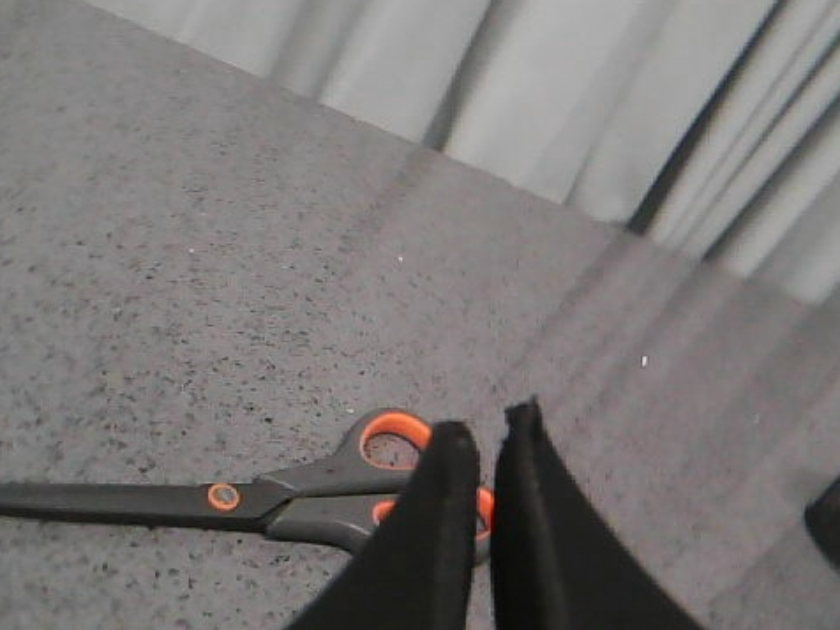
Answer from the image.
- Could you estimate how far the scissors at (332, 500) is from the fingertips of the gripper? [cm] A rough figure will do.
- 21 cm, roughly.
